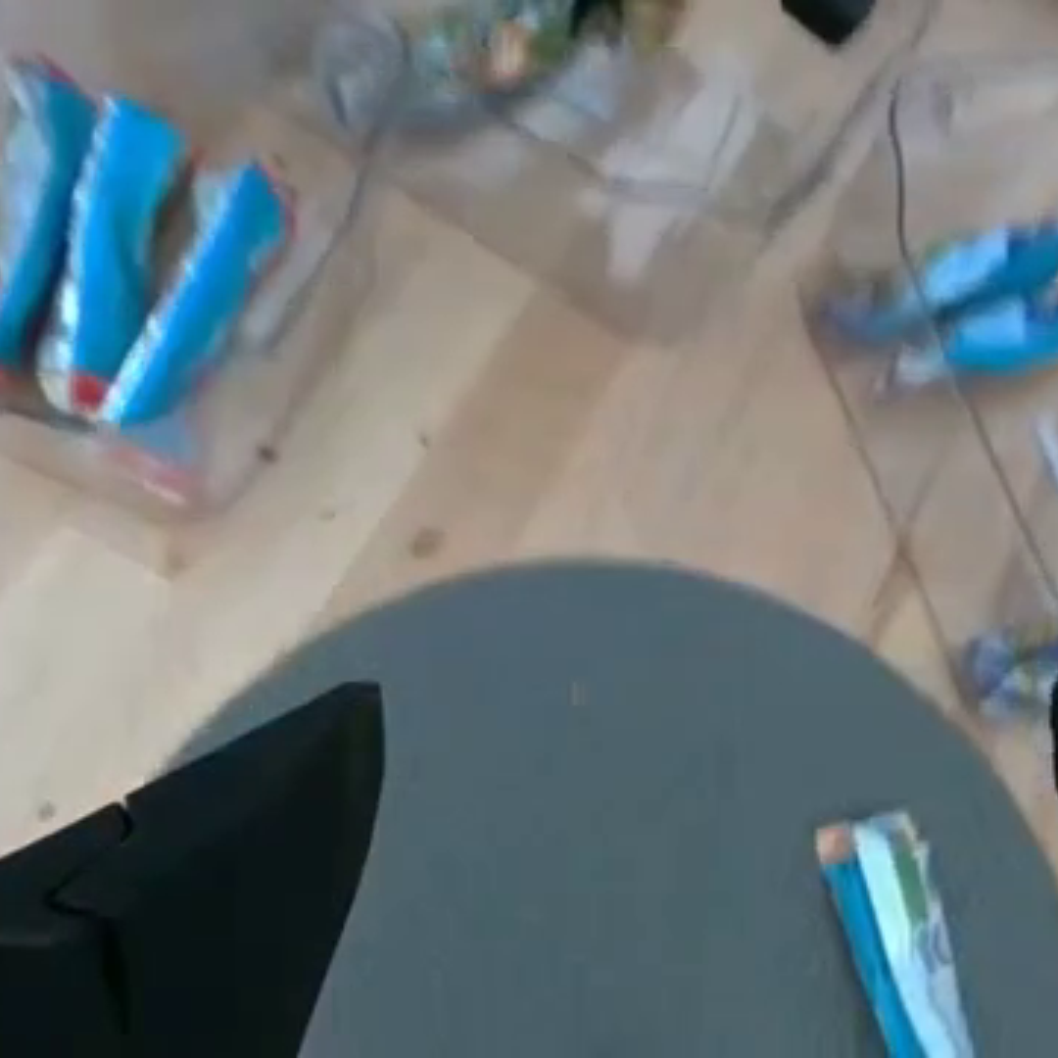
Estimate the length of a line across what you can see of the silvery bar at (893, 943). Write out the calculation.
True size: about 3.7 cm
Edge pixels: (853, 953), (947, 930)
Size in pixels = sqrt((947 - 853)^2 + (953 - 930)^2) = 97 px
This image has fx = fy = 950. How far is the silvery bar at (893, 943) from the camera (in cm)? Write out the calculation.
Depth = focal length * true size / size in pixels = 950 * 3.7 / 97 = 36.2 cm
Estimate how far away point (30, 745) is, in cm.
31.4
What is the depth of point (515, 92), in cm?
43.9
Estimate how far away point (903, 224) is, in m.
0.468
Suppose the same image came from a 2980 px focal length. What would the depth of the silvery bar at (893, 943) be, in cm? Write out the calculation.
Depth = focal length * true size / size in pixels = 2980 * 3.7 / 97 = 113.7 cm
